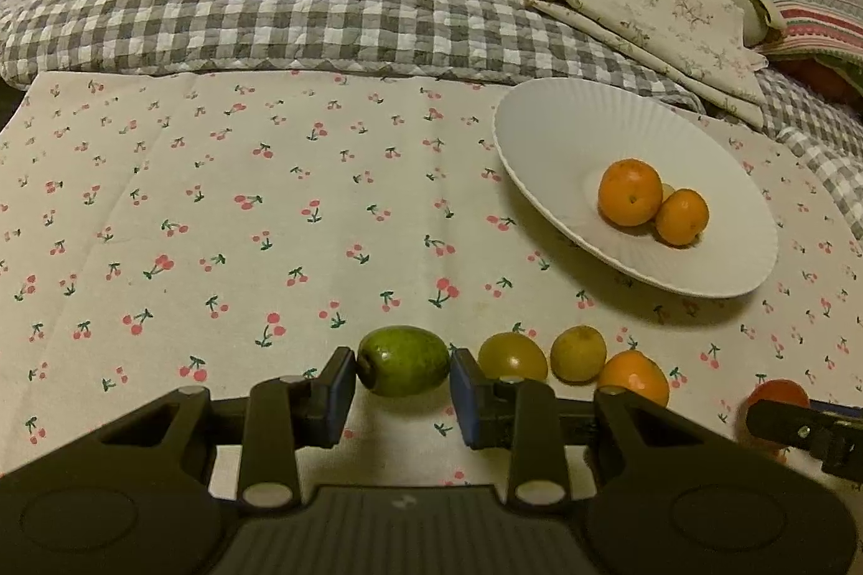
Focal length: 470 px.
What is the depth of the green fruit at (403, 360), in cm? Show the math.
Real span ≈ 2.3 cm
Edges: (403, 325), (403, 396)
Span in pixels = 396 − 325 = 71 px
Depth = focal length × real span / span in pixels = 470 × 2.3 / 71 = 15.2 cm
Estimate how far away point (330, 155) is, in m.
0.30
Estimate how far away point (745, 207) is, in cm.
26.8
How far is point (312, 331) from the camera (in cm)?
21.1
